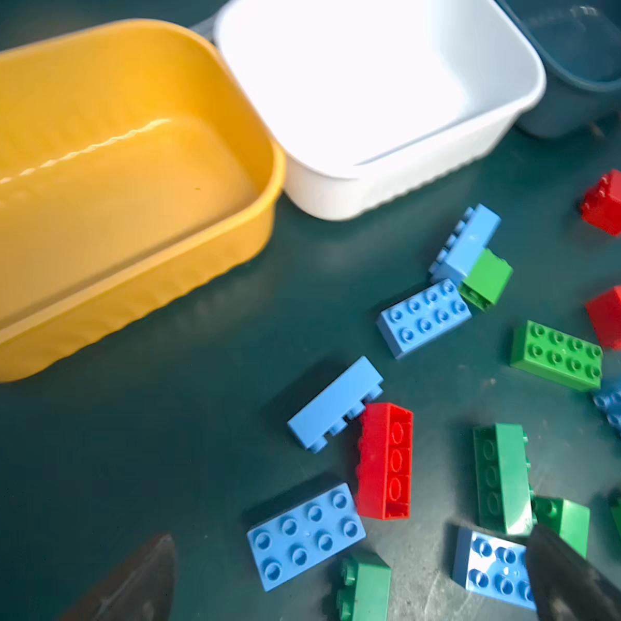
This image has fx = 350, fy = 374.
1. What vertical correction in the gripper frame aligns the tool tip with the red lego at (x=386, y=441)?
Down: 63 millimetres.
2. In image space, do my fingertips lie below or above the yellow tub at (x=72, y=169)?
Below.
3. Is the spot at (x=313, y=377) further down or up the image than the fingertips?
Up.
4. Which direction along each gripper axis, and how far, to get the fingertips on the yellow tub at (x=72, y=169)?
Left: 202 millimetres, up: 77 millimetres, forward: 225 millimetres.
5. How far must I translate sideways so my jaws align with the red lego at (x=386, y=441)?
Right: 25 millimetres.
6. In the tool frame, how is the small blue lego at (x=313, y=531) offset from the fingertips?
Left: 19 millimetres, down: 100 millimetres, forward: 76 millimetres.
